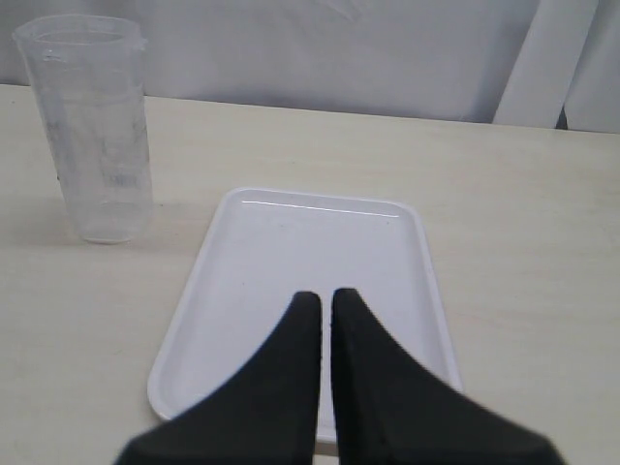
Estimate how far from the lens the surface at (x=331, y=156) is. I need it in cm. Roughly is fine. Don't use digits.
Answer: fifty-nine centimetres
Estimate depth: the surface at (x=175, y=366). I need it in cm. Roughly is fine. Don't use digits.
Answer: thirty-two centimetres
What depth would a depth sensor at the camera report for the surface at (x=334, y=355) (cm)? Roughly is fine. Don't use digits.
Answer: eleven centimetres
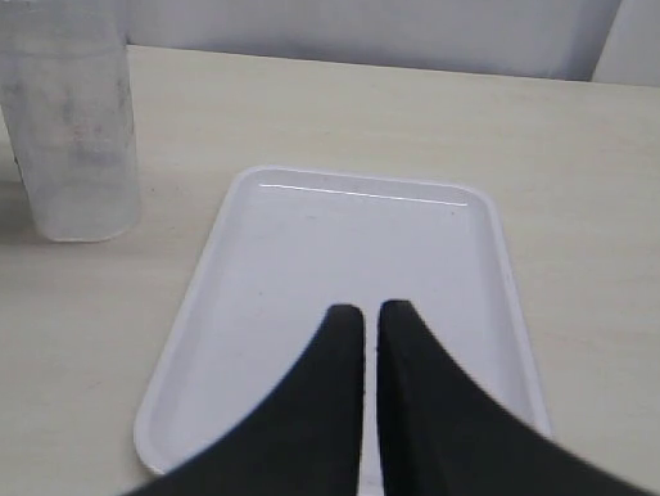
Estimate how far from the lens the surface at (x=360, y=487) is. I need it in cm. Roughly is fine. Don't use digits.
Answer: thirty centimetres
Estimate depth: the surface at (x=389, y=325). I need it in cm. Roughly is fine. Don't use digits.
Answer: eleven centimetres
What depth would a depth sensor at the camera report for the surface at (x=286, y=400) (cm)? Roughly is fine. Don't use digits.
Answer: eight centimetres
